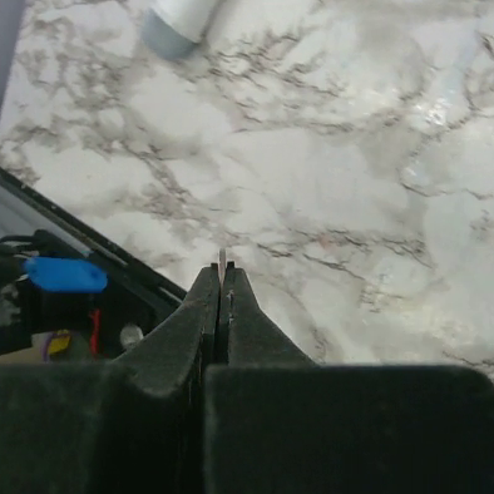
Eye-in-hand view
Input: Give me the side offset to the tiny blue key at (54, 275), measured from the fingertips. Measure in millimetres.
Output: 89 millimetres to the left
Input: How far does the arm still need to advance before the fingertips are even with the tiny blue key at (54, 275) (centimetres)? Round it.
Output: approx. 6 centimetres
